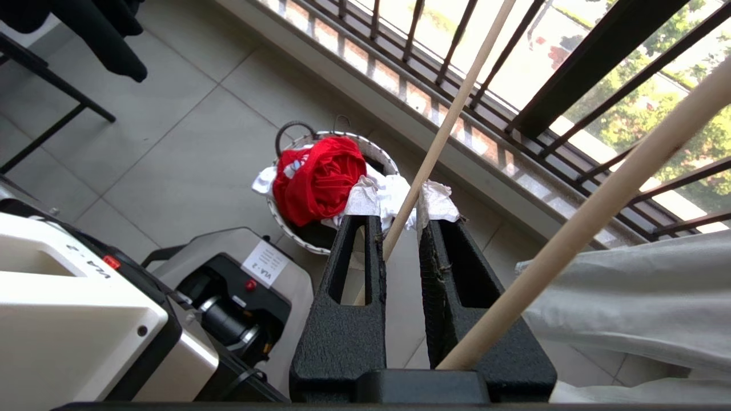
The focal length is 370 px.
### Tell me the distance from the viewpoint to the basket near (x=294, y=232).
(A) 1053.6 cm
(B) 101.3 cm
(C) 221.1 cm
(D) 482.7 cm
(B)

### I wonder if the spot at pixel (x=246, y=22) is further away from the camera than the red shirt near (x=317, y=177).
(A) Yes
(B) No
(A)

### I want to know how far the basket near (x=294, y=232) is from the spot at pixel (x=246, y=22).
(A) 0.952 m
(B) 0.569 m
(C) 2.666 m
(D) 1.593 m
(A)

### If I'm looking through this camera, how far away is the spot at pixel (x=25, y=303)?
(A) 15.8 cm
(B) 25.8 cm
(B)

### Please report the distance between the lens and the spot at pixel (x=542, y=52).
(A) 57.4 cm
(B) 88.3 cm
(B)

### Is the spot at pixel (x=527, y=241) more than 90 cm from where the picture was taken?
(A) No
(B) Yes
(B)

